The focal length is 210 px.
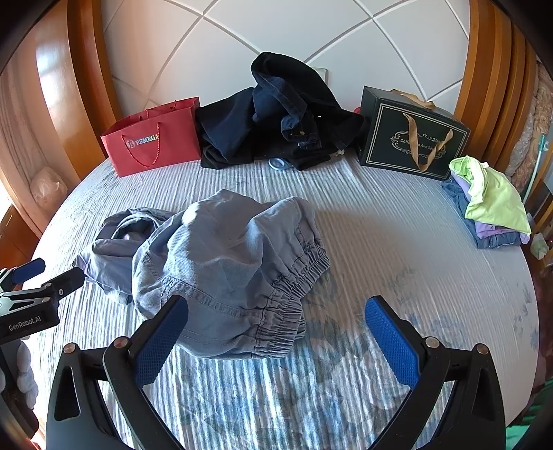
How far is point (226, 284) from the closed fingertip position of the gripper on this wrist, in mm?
76

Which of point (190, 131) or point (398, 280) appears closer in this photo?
point (398, 280)

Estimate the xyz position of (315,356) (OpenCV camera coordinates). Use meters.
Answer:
(0.048, 0.145, 0.223)

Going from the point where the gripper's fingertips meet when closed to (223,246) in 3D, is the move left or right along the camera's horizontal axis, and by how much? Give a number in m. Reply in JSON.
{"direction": "left", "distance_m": 0.054}

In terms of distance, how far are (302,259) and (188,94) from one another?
80.2 centimetres

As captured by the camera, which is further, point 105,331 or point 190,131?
point 190,131

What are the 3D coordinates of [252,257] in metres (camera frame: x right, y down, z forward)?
(-0.022, 0.023, 0.210)

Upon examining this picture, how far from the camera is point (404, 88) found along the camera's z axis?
0.57 m

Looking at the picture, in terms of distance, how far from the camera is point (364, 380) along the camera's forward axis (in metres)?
0.20

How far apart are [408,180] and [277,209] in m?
0.37

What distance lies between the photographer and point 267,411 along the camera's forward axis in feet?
0.59

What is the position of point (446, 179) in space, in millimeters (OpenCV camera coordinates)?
(464, -150, 424)

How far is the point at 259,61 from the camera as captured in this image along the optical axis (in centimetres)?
30.2

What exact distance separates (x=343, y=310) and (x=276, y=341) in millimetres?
102

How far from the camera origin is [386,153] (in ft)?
1.37

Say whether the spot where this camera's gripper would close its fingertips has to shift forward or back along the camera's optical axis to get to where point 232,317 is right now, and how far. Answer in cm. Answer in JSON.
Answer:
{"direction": "forward", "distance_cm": 6.6}

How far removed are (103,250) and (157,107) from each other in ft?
1.38

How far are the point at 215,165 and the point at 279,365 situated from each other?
0.41 m

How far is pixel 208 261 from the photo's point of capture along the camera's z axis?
18.1 cm

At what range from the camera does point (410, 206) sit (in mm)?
375

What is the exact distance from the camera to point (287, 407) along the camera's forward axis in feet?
0.60

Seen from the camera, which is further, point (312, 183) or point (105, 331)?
point (312, 183)

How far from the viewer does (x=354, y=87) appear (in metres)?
0.61

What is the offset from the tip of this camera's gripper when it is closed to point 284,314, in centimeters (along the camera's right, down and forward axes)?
(1.0, 5.1, 9.5)

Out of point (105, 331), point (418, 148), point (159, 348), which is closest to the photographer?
point (159, 348)

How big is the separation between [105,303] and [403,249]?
509 mm

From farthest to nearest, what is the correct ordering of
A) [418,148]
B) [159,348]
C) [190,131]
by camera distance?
1. [190,131]
2. [418,148]
3. [159,348]
